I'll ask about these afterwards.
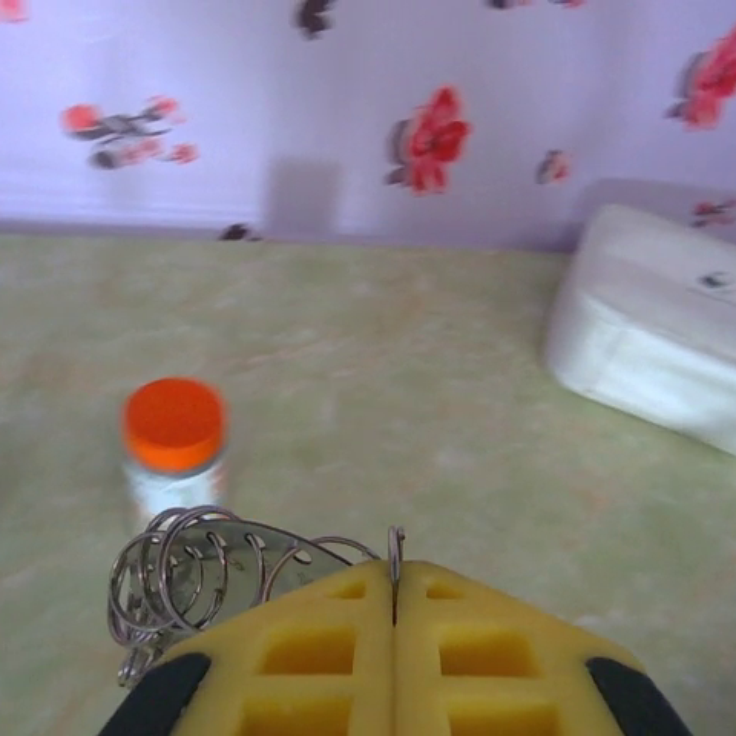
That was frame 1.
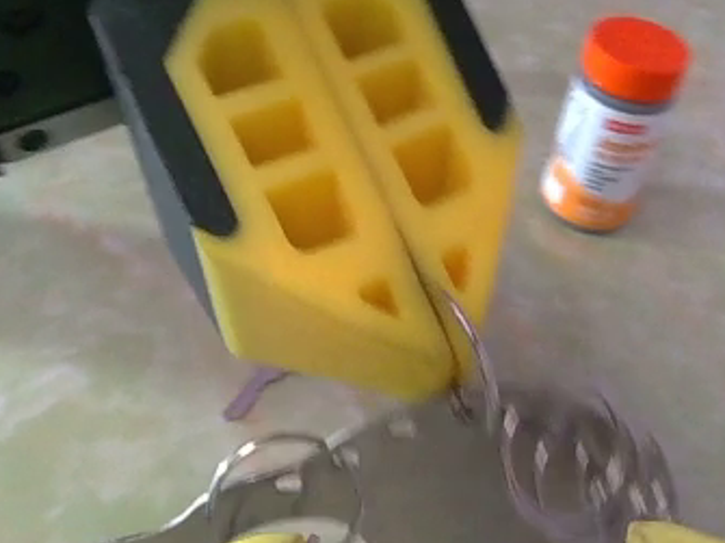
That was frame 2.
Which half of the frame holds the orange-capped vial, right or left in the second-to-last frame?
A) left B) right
A
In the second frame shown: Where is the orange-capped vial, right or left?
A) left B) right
B
